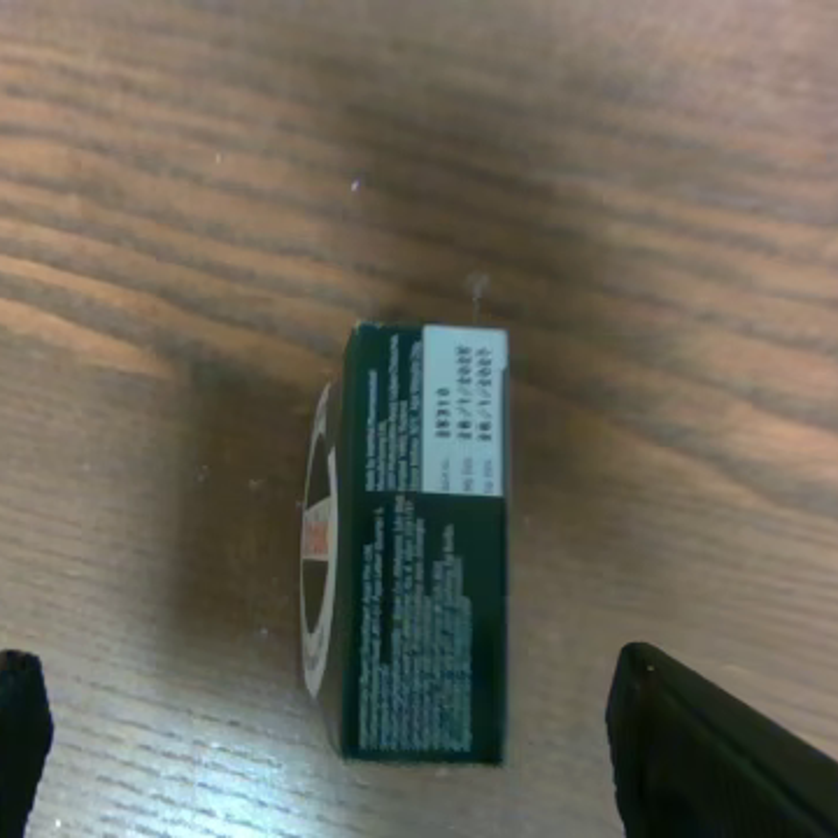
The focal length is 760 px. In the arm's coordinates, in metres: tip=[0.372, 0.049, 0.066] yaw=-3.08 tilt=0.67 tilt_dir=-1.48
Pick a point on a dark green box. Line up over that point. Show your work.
Dark green box: at (406, 478)
Where the gripper would land: (307, 673)
Offset right in the picture ≈ 0.015 m
Offset up in the picture ≈ 0.028 m
Picture right, in the arm's axes = (cos(yaw), sin(yaw)) = (cos(-3.08), sin(-3.08)) = (-0.998, -0.062)
Picture up, in the arm's axes = (-sin(yaw), cos(yaw)) = (0.062, -0.998)
Move = offset right × picture right + offset up × picture up = 0.015 × (-0.998, -0.062) + 0.028 × (0.062, -0.998) = (-0.013, -0.029) m
Target = tip + move = (0.372, 0.049) + (-0.013, -0.029) = (0.359, 0.020) m
Distance to move = √((-0.013)² + (-0.029)²) = 0.032 m
Lined up already (within 0.02 m)? 0.032 ≥ 0.02, so no
